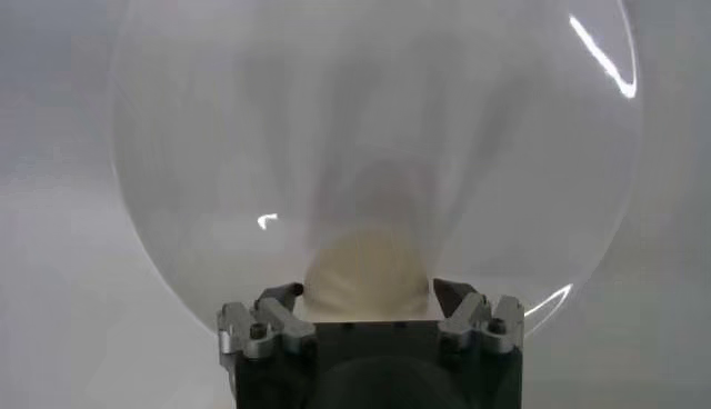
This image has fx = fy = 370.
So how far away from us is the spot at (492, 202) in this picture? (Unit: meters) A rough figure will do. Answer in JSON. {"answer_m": 0.25}
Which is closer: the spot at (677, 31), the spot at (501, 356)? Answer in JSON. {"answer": "spot at (501, 356)"}
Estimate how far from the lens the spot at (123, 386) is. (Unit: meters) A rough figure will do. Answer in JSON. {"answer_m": 0.25}
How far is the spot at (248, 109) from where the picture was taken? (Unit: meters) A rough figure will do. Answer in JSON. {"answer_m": 0.23}
